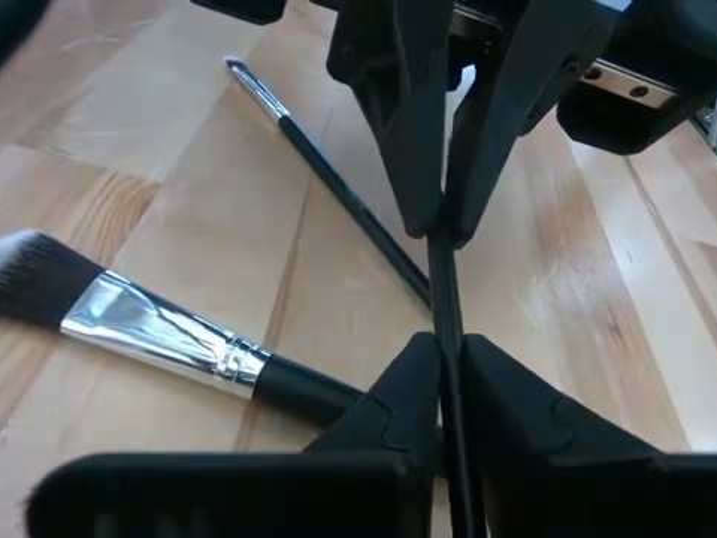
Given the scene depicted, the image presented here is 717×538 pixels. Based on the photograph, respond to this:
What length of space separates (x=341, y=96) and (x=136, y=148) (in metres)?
0.101

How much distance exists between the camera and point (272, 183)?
0.178 m

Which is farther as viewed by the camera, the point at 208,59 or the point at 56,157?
the point at 208,59

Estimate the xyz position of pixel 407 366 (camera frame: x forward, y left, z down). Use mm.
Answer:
(86, -9, 17)

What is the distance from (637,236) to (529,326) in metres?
0.103

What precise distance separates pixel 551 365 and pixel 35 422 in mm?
137

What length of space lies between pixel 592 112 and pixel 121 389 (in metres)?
0.178

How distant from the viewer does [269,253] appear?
15.4 cm

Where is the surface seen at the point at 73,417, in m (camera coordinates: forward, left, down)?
(0.108, 0.060, 0.032)

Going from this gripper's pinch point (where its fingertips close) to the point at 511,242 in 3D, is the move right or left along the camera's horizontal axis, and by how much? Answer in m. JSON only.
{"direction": "right", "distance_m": 0.041}

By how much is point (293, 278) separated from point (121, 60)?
0.128 metres

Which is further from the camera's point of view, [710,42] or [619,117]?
[619,117]

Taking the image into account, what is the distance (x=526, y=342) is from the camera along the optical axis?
156 millimetres

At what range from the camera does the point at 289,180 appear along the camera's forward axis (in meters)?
0.181

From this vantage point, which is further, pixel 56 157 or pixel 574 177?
pixel 574 177

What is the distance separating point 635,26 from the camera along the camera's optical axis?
0.144 meters

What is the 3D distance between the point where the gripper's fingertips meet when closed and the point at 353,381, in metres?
0.033

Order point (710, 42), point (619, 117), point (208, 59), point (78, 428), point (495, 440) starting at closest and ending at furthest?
point (495, 440), point (78, 428), point (710, 42), point (619, 117), point (208, 59)

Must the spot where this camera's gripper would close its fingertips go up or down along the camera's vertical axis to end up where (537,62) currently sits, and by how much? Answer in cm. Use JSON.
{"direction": "up", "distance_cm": 7.4}

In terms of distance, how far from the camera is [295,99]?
0.221 meters

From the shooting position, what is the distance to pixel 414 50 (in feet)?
0.394

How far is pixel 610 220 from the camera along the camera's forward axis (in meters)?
0.224

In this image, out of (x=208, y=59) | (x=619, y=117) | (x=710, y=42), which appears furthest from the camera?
(x=208, y=59)

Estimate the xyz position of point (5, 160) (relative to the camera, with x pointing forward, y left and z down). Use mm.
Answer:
(153, 103, -32)

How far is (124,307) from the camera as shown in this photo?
0.123m

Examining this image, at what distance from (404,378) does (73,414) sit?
0.246 feet

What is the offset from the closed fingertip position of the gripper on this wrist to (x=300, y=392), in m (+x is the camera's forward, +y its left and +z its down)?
(0.010, 0.035, 0.009)
